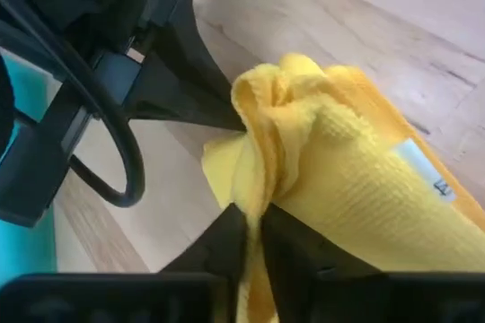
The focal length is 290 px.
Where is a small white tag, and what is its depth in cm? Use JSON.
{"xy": [408, 151], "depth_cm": 11.3}
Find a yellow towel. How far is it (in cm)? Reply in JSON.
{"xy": [314, 161], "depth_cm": 11.5}
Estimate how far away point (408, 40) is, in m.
0.14
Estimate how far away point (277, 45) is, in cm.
17.5
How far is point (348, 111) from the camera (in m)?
0.11
